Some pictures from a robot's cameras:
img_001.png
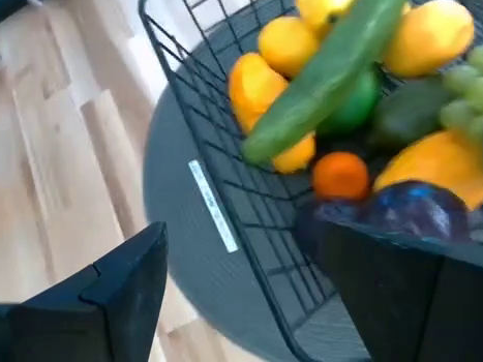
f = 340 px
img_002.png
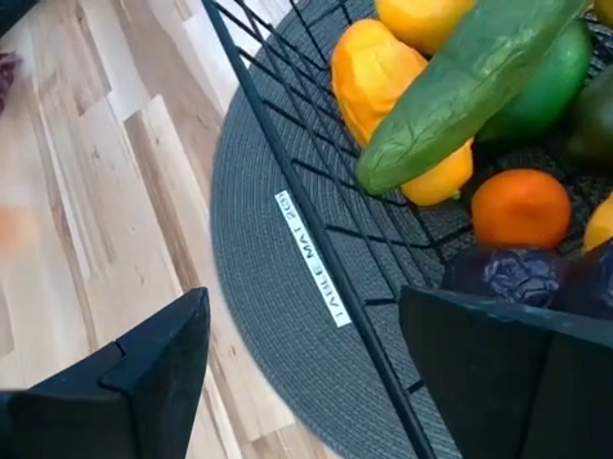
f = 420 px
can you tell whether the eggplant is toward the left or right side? Right.
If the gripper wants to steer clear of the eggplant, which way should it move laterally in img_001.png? Left.
